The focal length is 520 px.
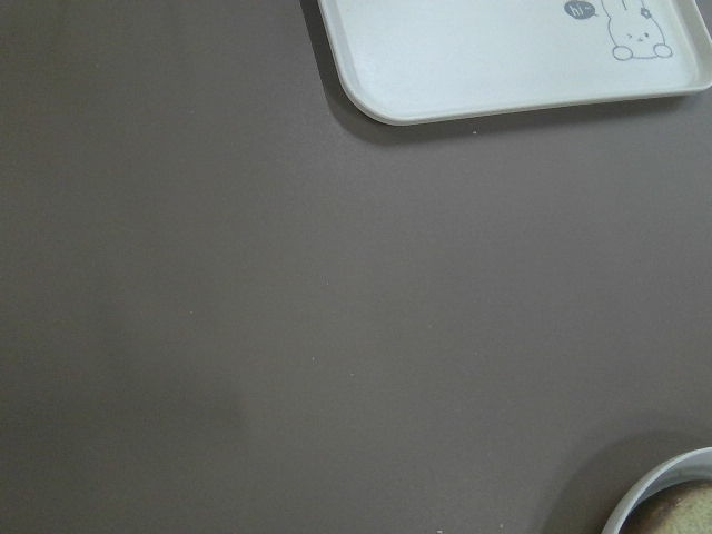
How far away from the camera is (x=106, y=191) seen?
254mm

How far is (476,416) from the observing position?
28.0 centimetres

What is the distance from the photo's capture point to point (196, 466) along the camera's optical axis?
0.236 meters

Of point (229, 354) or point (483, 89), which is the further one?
point (483, 89)

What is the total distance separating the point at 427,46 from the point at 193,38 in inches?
5.63

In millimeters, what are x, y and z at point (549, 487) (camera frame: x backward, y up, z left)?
(-282, -119, -105)

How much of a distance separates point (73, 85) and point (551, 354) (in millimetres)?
297

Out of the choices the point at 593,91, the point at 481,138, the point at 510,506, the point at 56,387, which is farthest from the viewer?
the point at 593,91

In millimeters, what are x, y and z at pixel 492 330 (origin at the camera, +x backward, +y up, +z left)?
(-295, -35, -77)

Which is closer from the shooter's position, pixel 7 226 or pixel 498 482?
pixel 7 226

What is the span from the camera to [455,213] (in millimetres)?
307

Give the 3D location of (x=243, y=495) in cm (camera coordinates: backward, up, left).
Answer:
(-23.9, -10.4, 5.2)

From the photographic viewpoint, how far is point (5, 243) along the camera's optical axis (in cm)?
23.6

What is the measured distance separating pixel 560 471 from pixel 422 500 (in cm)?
8.4

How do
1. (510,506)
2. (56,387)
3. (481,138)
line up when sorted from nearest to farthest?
(56,387) < (510,506) < (481,138)

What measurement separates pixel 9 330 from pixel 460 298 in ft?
0.731

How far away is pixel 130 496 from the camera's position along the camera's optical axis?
0.741 ft

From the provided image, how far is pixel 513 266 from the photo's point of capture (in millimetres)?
309

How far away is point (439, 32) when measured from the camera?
33.5 centimetres

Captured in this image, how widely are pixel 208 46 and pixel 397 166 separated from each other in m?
0.125

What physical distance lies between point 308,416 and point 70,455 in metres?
0.106

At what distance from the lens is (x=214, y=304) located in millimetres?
256

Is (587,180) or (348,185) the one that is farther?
(587,180)
